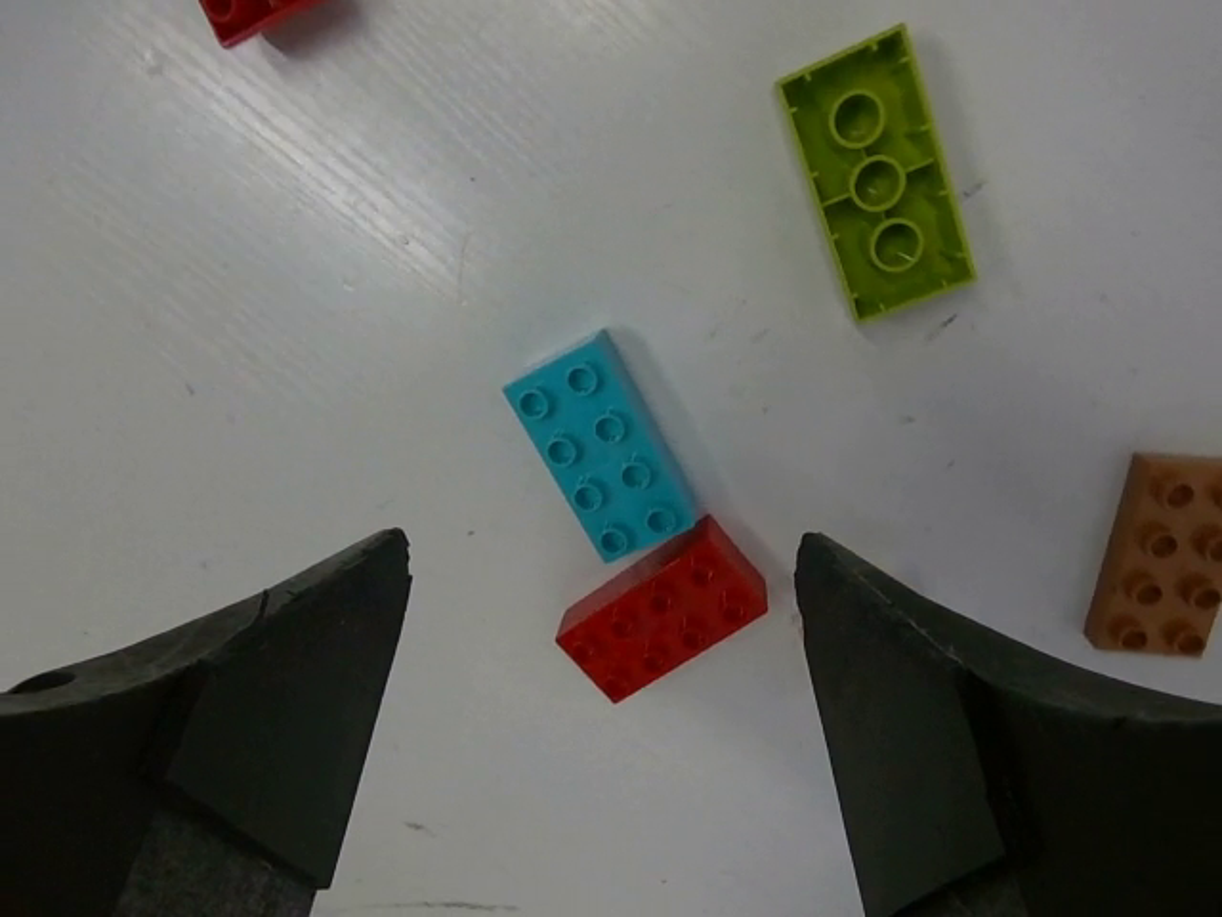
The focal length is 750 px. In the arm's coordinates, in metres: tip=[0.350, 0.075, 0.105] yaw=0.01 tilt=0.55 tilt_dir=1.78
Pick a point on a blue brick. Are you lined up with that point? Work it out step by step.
Blue brick: at (602, 444)
Where the gripper would land: (640, 433)
Error right in the picture ≈ -0.010 m
Error up in the picture ≈ -0.003 m
Picture right, in the arm's axes = (cos(yaw), sin(yaw)) = (cos(0.01), sin(0.01)) = (1.000, 0.010)
Picture up, in the arm's axes = (-sin(yaw), cos(yaw)) = (-0.010, 1.000)
Move = error right * picture right + error up * picture up = -0.010 * (1.000, 0.010) + (-0.003) * (-0.010, 1.000) = (-0.010, -0.003) m
Goal = tip + move = (0.350, 0.075) + (-0.010, -0.003) = (0.340, 0.072) m
Length of the move = sqrt((-0.010)^2 + (-0.003)^2) = 0.010 m
Lined up (within 0.02 m)? 0.010 < 0.02, so yes
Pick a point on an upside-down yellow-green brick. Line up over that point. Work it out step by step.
Upside-down yellow-green brick: at (877, 170)
Where the gripper would land: (640, 433)
Error right in the picture ≈ 0.060 m
Error up in the picture ≈ 0.072 m
Picture right, in the arm's axes = (cos(yaw), sin(yaw)) = (cos(0.01), sin(0.01)) = (1.000, 0.010)
Picture up, in the arm's axes = (-sin(yaw), cos(yaw)) = (-0.010, 1.000)
Move = error right * picture right + error up * picture up = 0.060 * (1.000, 0.010) + 0.072 * (-0.010, 1.000) = (0.059, 0.073) m
Goal = tip + move = (0.350, 0.075) + (0.059, 0.073) = (0.409, 0.148) m
Length of the move = sqrt(0.059^2 + 0.073^2) = 0.094 m
Lined up before the move (within 0.02 m)? 0.094 >= 0.02, so no
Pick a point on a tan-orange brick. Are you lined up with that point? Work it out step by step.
Tan-orange brick: at (1161, 554)
Where the gripper would land: (640, 433)
Error right in the picture ≈ 0.154 m
Error up in the picture ≈ -0.033 m
Picture right, in the arm's axes = (cos(yaw), sin(yaw)) = (cos(0.01), sin(0.01)) = (1.000, 0.010)
Picture up, in the arm's axes = (-sin(yaw), cos(yaw)) = (-0.010, 1.000)
Move = error right * picture right + error up * picture up = 0.154 * (1.000, 0.010) + (-0.033) * (-0.010, 1.000) = (0.154, -0.031) m
Goal = tip + move = (0.350, 0.075) + (0.154, -0.031) = (0.504, 0.044) m
Length of the move = sqrt(0.154^2 + (-0.031)^2) = 0.157 m
Lined up (within 0.02 m)? 0.157 >= 0.02, so no
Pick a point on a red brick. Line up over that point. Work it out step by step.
Red brick: at (661, 610)
Where the gripper would land: (640, 433)
Error right in the picture ≈ 0.007 m
Error up in the picture ≈ -0.058 m
Picture right, in the arm's axes = (cos(yaw), sin(yaw)) = (cos(0.01), sin(0.01)) = (1.000, 0.010)
Picture up, in the arm's axes = (-sin(yaw), cos(yaw)) = (-0.010, 1.000)
Move = error right * picture right + error up * picture up = 0.007 * (1.000, 0.010) + (-0.058) * (-0.010, 1.000) = (0.008, -0.058) m
Goal = tip + move = (0.350, 0.075) + (0.008, -0.058) = (0.358, 0.017) m
Length of the move = sqrt(0.008^2 + (-0.058)^2) = 0.059 m
Lined up before the move (within 0.02 m)? 0.059 >= 0.02, so no
